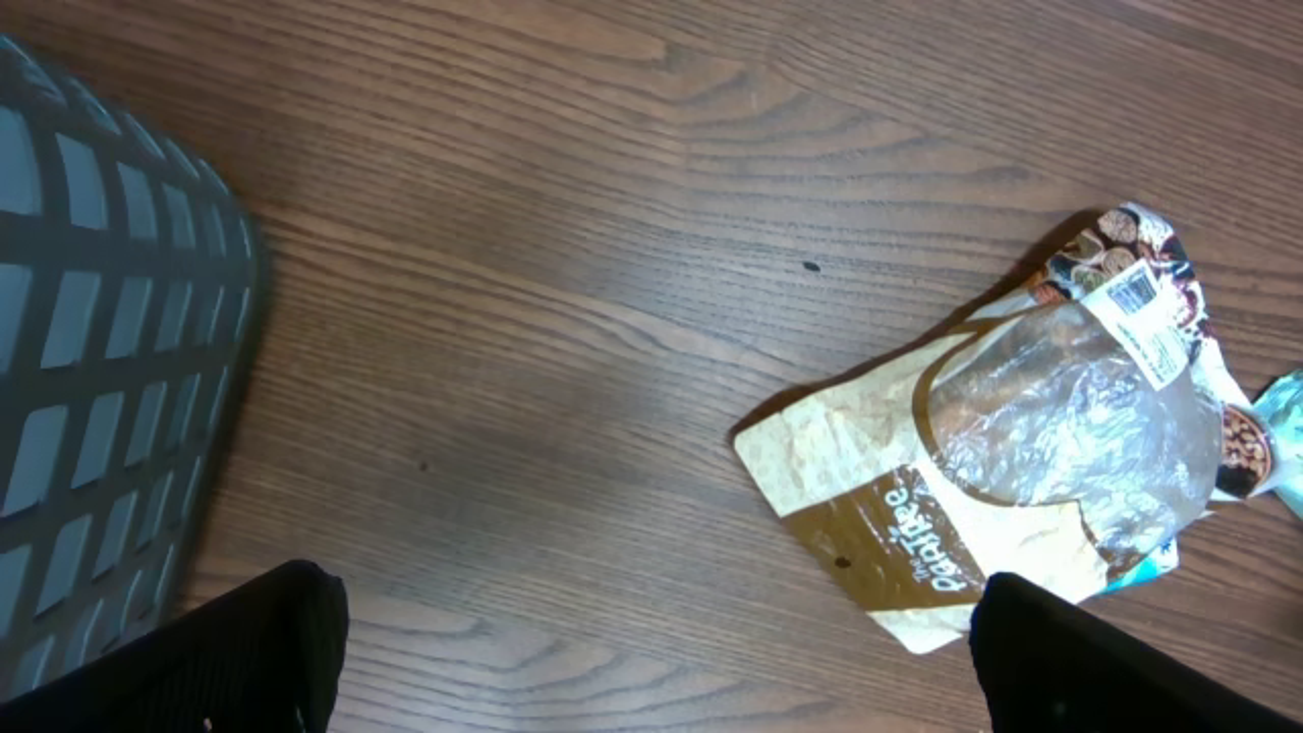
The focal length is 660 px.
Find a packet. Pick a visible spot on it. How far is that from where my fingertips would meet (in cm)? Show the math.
Where the fingertips would meet: at (648, 602), depth ≈ 9.5 cm
Packet: at (1014, 455), depth ≈ 28.0 cm
Forward = object depth - fingertip depth = 28.0 - 9.5 = 18.5 cm
Right of the fingertips ≈ 15.4 cm
Down from the fingertips ≈ 0.3 cm
Total distance = √(forward² + right² + down²) = √(18.5² + 15.4² + 0.3²) = 24.1 cm
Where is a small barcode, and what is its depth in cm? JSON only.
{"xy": [1132, 294], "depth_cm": 28.5}
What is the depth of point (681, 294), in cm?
31.1
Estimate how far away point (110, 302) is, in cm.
16.7
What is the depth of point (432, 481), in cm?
30.7
